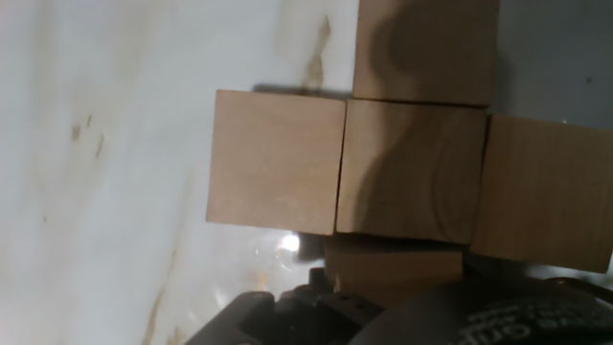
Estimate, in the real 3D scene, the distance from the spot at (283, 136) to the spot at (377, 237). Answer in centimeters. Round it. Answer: Around 6 centimeters, point to point.
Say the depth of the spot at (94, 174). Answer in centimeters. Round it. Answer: The camera is 26 centimeters from the spot at (94, 174).
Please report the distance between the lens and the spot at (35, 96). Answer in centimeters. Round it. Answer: Roughly 26 centimeters from the viewpoint.
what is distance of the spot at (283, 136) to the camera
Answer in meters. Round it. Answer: It's 0.19 meters away.
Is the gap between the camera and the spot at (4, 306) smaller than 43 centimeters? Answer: Yes
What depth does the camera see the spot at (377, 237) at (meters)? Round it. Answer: It's roughly 0.19 meters from the lens.
